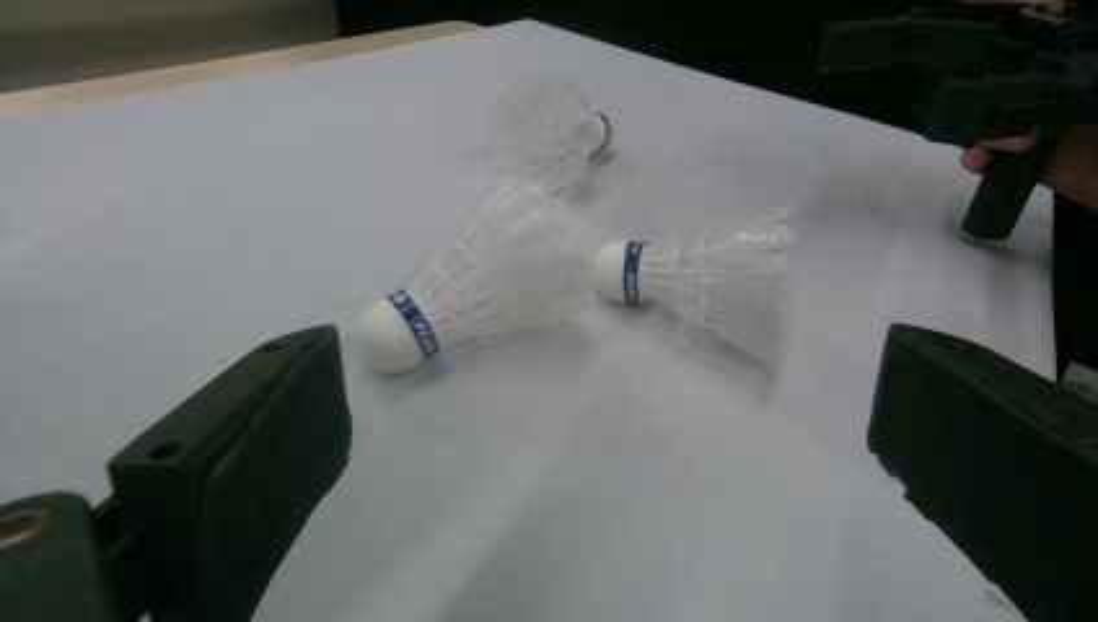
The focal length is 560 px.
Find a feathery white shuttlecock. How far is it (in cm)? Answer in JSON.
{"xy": [550, 130], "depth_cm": 33.0}
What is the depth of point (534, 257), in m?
0.189
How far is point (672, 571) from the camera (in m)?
0.158
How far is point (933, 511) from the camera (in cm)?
7.6
